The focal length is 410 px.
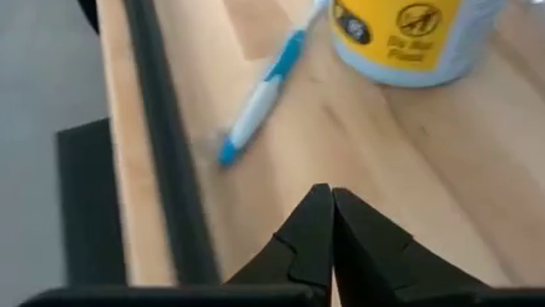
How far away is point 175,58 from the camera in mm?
279

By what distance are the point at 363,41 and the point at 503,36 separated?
0.398 ft

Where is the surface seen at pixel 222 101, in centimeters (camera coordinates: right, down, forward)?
(-3.1, -3.3, 25.6)

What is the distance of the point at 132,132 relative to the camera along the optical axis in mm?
242

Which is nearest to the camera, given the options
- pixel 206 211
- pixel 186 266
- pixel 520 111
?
pixel 186 266

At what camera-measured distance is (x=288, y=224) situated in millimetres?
82

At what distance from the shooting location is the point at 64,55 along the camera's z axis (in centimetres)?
147.9

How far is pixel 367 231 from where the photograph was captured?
0.078 m

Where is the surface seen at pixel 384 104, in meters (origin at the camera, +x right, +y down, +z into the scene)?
(0.072, -0.031, 0.252)

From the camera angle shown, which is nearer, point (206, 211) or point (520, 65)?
point (206, 211)

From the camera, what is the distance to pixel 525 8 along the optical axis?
0.298m

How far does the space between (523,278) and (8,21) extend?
6.193ft

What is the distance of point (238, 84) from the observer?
0.866 feet

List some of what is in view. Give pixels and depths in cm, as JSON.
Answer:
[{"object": "black frame rail", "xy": [160, 141], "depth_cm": 22.8}]

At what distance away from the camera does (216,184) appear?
226 millimetres

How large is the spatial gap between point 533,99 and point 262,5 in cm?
20.2

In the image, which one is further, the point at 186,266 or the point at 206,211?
the point at 206,211

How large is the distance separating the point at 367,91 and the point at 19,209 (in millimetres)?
1204
